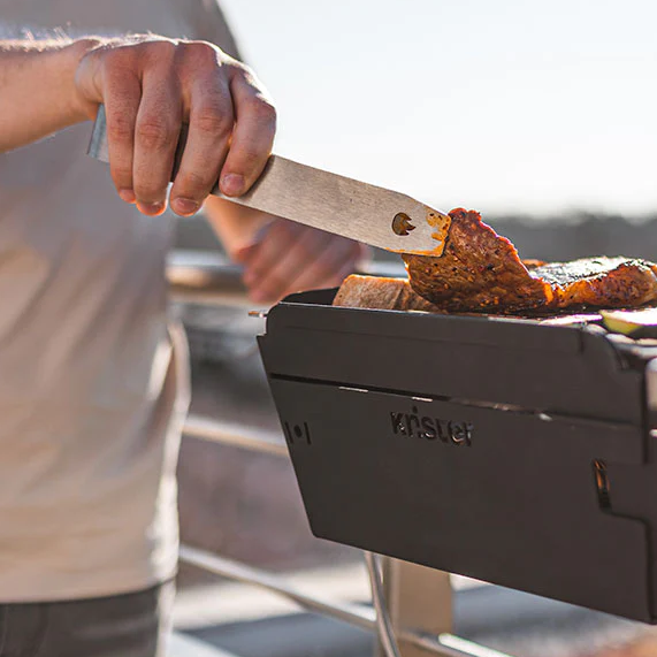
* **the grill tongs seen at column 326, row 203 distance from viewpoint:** 96.2 cm
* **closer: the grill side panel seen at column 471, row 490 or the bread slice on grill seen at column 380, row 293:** The grill side panel
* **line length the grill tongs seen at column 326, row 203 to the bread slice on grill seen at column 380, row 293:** 9.6 cm
